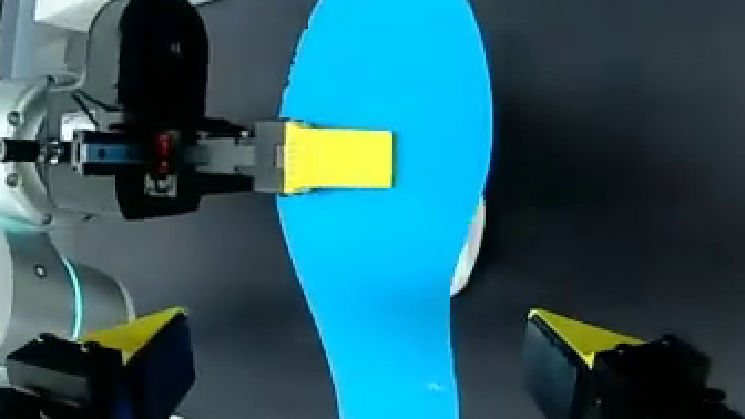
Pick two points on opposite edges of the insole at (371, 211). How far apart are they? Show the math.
Real span: about 8.0 cm
Edges: (277, 209), (473, 214)
Apparent span = sqrt((473 - 277)^2 + (214 - 209)^2) = 196 px
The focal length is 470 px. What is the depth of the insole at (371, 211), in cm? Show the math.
Depth = focal length * real span / apparent span = 470 * 8.0 / 196 = 19.2 cm
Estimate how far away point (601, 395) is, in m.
0.067
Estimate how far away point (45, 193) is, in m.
0.216
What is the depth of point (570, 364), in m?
0.080
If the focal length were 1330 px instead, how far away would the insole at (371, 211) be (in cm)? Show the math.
Depth = focal length * real span / apparent span = 1330 * 8.0 / 196 = 54.3 cm
